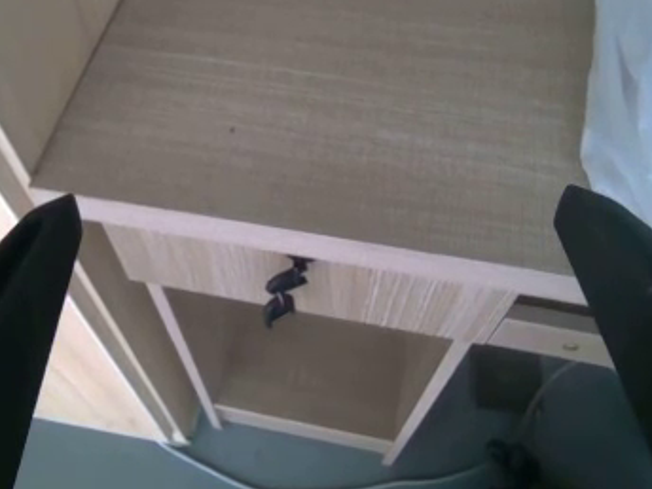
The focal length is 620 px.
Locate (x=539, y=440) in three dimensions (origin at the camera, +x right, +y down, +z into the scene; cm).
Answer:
(33.3, 31.0, 101.4)

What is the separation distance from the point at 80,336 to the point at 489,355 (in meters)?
0.74

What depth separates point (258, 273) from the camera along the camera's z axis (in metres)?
0.44

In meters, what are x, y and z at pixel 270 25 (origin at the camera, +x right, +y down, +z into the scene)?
(-0.042, -0.162, 0.455)

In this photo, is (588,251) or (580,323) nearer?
(588,251)

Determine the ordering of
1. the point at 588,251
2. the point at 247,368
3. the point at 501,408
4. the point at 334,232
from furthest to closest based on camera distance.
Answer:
the point at 501,408, the point at 247,368, the point at 334,232, the point at 588,251

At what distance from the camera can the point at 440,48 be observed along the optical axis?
1.486 feet

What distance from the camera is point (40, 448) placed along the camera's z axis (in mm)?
955

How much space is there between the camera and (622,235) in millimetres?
114

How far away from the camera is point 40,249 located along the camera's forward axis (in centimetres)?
10.3

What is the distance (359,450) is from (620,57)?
2.509 feet

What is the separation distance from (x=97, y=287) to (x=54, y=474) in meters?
0.59

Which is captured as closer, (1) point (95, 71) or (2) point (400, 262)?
(2) point (400, 262)

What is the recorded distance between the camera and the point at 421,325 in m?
0.48

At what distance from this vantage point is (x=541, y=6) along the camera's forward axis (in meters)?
0.48

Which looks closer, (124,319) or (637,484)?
(124,319)

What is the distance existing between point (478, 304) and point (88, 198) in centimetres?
27.1

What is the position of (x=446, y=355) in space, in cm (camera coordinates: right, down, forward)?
(10.7, 10.1, 57.3)

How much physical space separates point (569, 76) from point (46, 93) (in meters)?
0.35

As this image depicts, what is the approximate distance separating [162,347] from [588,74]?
51.3 cm

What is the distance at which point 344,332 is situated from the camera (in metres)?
0.97

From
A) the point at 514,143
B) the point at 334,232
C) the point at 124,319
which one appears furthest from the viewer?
the point at 124,319

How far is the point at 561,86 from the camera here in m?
0.44
